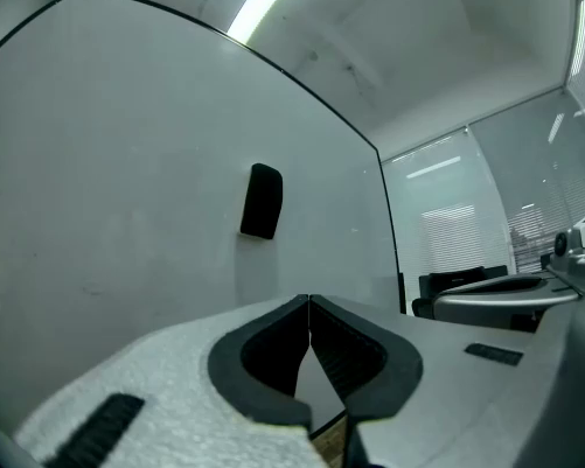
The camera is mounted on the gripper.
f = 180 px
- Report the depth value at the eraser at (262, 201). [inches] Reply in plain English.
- From the viewpoint of this photo, the eraser at (262, 201) is 9.7in away.
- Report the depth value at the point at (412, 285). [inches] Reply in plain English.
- From the viewpoint of this photo, the point at (412, 285) is 60.8in away.
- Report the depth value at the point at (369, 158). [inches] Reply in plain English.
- From the viewpoint of this photo, the point at (369, 158) is 24.9in away.
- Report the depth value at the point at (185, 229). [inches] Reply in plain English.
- From the viewpoint of this photo, the point at (185, 229) is 7.9in away.
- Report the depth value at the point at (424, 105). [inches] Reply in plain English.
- From the viewpoint of this photo, the point at (424, 105) is 53.8in away.
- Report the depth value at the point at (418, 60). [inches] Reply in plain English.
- From the viewpoint of this photo, the point at (418, 60) is 49.5in away.
